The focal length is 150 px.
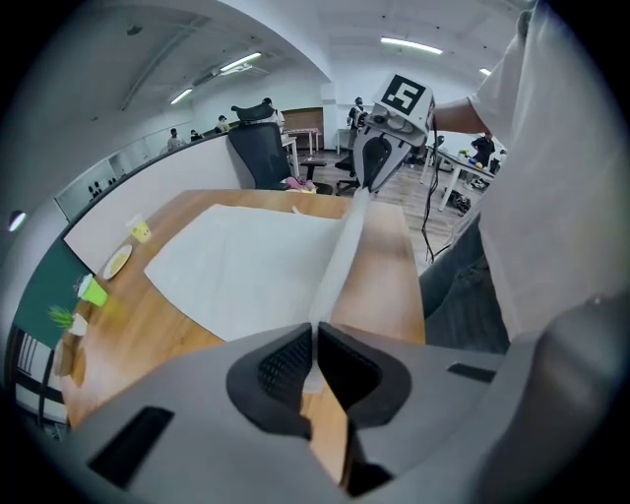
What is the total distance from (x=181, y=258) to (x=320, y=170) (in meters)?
3.15

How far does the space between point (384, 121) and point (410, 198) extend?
2.39 meters

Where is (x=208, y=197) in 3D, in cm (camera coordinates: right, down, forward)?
(-43.3, -22.1, 51.4)

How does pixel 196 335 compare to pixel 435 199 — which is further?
pixel 435 199

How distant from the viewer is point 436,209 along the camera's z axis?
1803mm

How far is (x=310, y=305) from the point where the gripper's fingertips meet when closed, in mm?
110

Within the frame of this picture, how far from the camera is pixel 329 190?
1169mm

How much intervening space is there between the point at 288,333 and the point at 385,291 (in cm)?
18.9

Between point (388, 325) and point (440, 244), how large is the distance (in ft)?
5.64

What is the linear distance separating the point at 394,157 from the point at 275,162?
1.22m

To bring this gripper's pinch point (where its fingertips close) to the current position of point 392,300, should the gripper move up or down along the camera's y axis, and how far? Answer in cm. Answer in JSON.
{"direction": "down", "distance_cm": 2.6}

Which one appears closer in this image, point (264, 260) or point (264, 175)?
point (264, 260)

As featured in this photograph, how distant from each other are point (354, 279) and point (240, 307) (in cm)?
19.3

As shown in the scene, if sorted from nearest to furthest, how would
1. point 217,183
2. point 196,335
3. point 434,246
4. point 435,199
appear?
point 196,335 < point 217,183 < point 434,246 < point 435,199

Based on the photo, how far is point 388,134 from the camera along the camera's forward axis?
0.19m

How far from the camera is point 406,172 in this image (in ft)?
9.40

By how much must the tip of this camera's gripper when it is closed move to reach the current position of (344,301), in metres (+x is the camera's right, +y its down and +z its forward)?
(0.039, 0.025, 0.109)

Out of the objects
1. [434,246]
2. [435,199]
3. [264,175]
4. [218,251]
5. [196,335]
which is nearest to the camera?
[196,335]

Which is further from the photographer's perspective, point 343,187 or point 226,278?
point 343,187

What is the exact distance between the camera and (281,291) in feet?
0.76

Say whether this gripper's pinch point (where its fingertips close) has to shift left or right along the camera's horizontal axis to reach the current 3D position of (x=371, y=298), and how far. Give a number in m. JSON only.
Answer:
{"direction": "right", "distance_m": 0.083}

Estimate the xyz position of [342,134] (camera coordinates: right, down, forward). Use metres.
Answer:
(0.804, -3.327, 3.539)

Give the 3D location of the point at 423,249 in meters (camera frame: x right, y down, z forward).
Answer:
(1.106, -0.016, 1.293)

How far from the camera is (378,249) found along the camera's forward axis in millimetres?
291

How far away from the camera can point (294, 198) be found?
1.477 ft

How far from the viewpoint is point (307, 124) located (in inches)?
143.81

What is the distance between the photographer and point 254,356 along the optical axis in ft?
0.19
